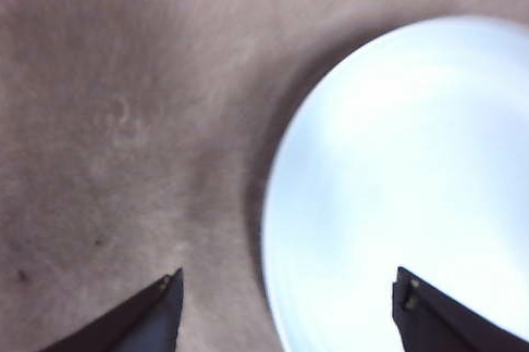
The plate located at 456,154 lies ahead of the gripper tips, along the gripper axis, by 11.2 centimetres.
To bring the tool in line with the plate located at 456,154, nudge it right.
